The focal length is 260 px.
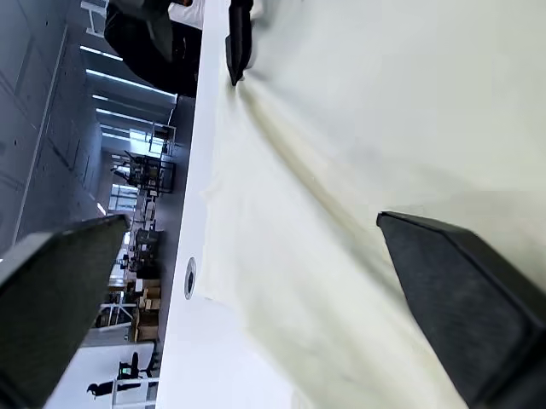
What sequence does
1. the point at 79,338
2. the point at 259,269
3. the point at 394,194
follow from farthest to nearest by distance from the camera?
the point at 259,269, the point at 394,194, the point at 79,338

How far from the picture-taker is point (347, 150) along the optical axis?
0.133 m

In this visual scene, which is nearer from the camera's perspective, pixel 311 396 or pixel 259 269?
pixel 311 396

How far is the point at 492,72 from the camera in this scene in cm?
7.7

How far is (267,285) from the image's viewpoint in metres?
0.196

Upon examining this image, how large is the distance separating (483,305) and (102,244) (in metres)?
0.098

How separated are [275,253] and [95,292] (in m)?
0.128

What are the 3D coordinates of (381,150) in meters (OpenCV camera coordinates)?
(0.048, -0.029, 0.113)

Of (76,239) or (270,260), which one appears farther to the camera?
(270,260)

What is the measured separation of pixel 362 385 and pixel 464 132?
102 mm

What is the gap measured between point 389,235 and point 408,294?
19mm

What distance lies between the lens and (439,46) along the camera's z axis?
0.094m

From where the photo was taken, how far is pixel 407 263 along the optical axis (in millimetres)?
76

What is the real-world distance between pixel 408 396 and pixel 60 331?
0.108 meters

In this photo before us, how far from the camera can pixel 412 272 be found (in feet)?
0.243

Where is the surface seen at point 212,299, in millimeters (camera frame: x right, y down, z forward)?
(-75, 105, 323)

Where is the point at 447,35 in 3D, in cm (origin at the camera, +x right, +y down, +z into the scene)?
(6.3, -6.4, 9.1)

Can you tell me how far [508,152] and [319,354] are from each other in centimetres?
11.4

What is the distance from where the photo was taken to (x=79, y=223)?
0.072 metres

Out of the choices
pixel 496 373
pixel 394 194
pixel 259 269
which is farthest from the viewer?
pixel 259 269

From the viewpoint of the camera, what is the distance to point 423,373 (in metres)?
0.087

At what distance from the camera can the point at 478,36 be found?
82mm

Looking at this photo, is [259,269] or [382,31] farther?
[259,269]
